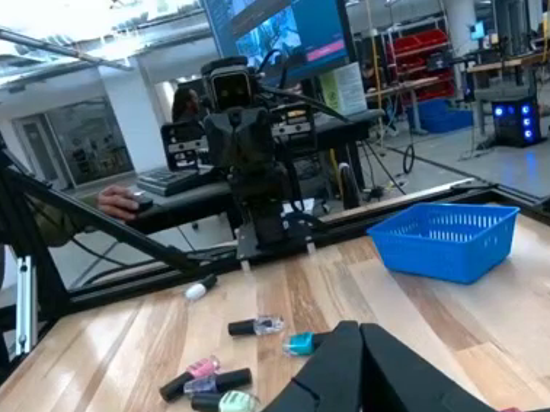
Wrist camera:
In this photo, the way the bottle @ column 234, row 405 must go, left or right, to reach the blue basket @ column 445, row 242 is right.
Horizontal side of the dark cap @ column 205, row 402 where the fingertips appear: right
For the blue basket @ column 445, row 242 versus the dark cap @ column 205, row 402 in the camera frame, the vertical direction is up.
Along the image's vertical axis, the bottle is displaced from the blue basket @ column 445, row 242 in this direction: down.
